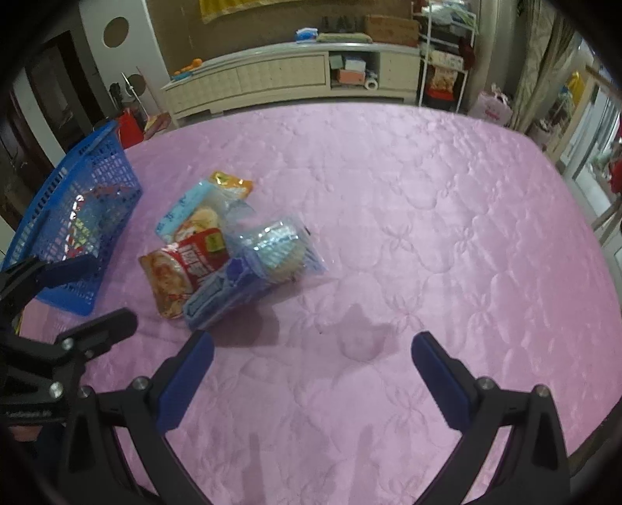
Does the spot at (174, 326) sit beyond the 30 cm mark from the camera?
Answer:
No.
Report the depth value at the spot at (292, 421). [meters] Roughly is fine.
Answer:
About 0.14 m.
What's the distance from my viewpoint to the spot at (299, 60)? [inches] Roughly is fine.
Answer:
About 41 in.
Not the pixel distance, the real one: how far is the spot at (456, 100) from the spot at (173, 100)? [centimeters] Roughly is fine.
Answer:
About 195 cm.
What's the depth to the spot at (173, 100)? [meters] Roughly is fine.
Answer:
About 1.15 m.
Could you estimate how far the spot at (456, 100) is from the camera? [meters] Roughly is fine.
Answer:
About 1.11 m.
